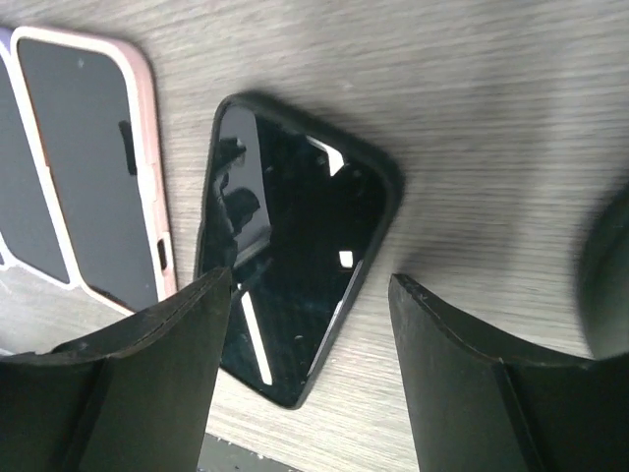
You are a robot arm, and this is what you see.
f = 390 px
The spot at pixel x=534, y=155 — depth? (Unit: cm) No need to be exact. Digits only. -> 11
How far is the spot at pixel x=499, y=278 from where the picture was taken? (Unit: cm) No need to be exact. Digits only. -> 13
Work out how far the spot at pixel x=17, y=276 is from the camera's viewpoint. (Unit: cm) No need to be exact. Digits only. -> 31
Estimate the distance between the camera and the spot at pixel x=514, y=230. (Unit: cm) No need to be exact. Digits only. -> 12
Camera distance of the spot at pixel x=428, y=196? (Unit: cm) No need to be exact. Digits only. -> 13
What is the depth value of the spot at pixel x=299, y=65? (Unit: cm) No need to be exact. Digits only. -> 13
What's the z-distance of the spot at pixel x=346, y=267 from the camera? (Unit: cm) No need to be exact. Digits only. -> 15
